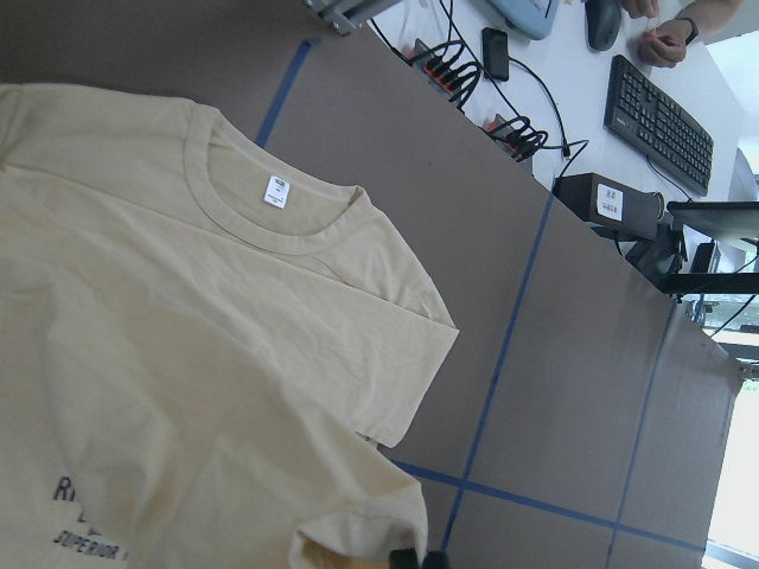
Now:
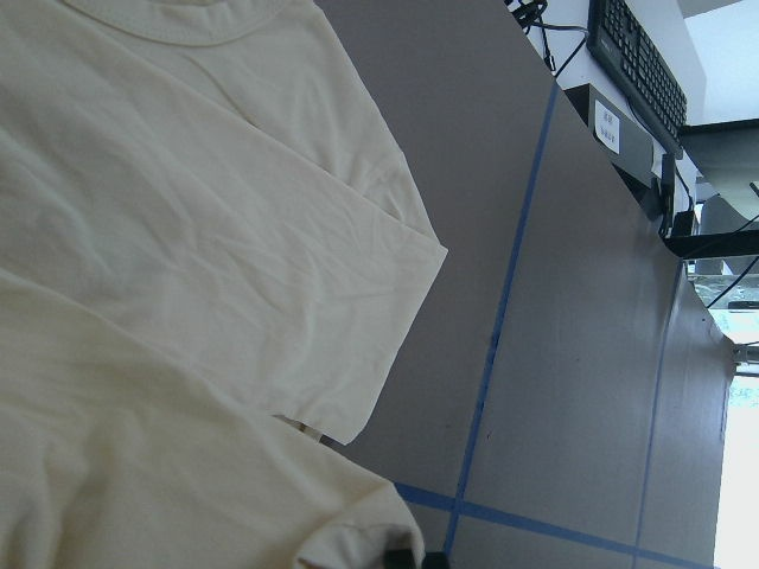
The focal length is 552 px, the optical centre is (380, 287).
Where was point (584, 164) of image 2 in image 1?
[575, 247]
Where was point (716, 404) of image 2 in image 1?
[717, 414]
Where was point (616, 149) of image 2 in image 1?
[617, 217]
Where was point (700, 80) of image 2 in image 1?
[736, 116]
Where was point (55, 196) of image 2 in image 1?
[261, 339]
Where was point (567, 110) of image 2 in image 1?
[562, 212]
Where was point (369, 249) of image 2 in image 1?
[408, 338]
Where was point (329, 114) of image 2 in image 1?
[386, 266]
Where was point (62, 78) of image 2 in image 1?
[263, 285]
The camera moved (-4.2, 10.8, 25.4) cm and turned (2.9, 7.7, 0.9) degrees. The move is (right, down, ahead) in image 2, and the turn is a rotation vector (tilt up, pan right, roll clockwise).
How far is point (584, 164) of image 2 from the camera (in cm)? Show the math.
Same point in image 1: (575, 247)
Lens distortion: small
Without the rotation = (575, 247) rotated by (-2.9, -7.7, -0.9) degrees = (494, 274)
Shift in y = 274 - 164 = 110 px
Pixels from centre = 274 - 287 = -13 px
Depth = (focal length · move down - pixels from centre · move ahead) / shift = (552 · 10.8 - (-13) · 25.4) / 110 = (5961.6 - (-330.2)) / 110 = 6291.8 / 110 = 57.2 cm
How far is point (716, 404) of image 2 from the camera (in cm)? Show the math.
Same point in image 1: (717, 414)
Lens distortion: small
Without the rotation = (717, 414) rotated by (-2.9, -7.7, -0.9) degrees = (628, 430)
Shift in x = 628 - 716 = -88 px
Pixels from centre = 628 - 380 = 248 px
Depth = (focal length · move right - pixels from centre · move ahead) / shift = (552 · (-4.2) - 248 · 25.4) / (-88) = (-2318.4 - 6299.2) / (-88) = -8617.6 / (-88) = 97.9 cm
